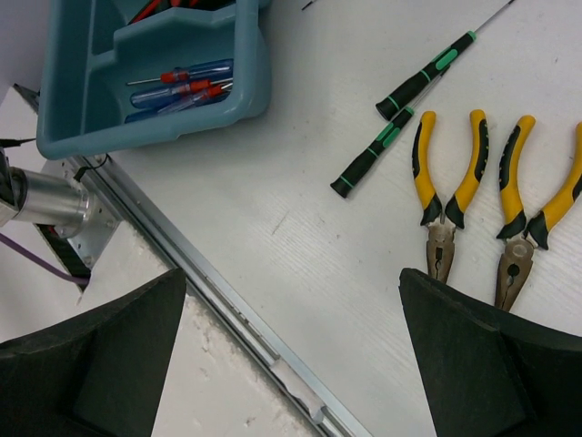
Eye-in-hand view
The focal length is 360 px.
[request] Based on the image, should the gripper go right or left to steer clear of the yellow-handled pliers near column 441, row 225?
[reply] left
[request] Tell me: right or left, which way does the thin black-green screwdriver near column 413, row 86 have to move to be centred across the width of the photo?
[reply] left
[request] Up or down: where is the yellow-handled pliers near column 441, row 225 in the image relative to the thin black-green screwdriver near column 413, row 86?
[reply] down
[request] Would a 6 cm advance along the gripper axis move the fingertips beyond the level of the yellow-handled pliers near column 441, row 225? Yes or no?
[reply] no
